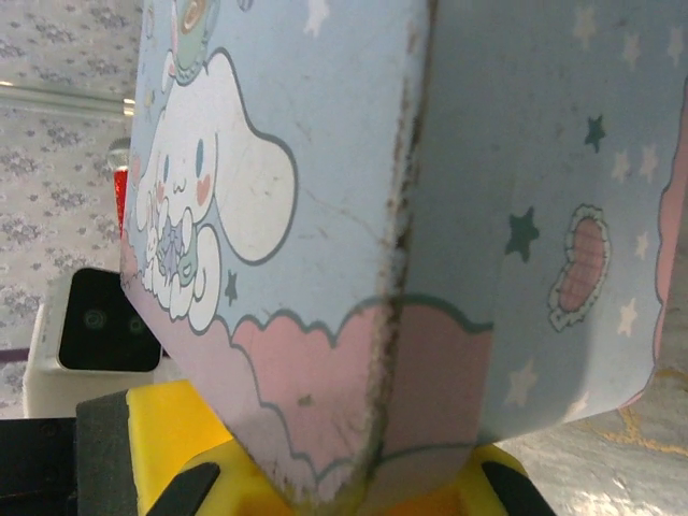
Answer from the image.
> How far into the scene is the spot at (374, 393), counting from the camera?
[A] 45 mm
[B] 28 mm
[A] 45 mm
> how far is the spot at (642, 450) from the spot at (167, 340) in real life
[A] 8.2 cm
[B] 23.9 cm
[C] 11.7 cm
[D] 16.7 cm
[C] 11.7 cm
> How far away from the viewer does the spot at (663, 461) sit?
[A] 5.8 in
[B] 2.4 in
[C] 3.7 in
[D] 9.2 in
[C] 3.7 in
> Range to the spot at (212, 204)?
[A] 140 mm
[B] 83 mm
[B] 83 mm
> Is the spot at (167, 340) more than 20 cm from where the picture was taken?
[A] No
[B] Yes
[A] No
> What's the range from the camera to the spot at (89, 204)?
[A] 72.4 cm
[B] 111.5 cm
[A] 72.4 cm
